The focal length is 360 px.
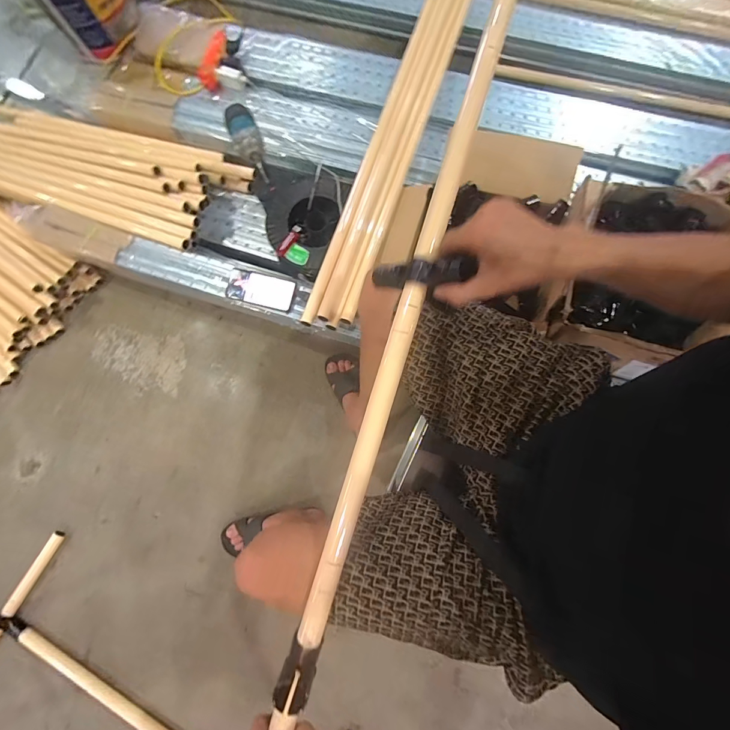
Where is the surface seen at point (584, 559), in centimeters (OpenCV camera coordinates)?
(23.8, 21.1, 39.5)

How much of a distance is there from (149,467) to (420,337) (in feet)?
2.659

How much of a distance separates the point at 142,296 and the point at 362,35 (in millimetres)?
1086

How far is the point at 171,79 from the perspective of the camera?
1.052 meters

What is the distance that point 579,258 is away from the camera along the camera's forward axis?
0.338 meters

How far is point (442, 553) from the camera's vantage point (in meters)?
0.434

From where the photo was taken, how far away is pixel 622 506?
404 millimetres

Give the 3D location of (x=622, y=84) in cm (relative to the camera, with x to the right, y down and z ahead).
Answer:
(76.3, -83.0, 107.8)

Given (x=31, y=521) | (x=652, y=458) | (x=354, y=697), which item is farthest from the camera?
(x=31, y=521)

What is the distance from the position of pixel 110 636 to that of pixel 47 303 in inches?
33.24

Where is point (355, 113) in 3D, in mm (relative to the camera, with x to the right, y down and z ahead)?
(-26, -710, 1026)

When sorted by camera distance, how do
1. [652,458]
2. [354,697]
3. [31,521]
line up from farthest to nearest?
[31,521], [354,697], [652,458]

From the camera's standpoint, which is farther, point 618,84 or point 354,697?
point 618,84

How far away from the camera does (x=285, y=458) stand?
93.3 cm

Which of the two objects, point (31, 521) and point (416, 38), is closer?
point (31, 521)

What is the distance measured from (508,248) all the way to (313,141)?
2.639ft

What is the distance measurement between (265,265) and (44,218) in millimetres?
549

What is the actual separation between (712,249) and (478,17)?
1.218 m

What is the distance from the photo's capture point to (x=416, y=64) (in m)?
1.146

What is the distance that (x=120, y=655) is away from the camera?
2.810 feet

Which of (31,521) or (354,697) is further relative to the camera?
(31,521)

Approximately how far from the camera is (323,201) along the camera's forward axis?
88.8cm

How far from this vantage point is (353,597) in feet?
1.383
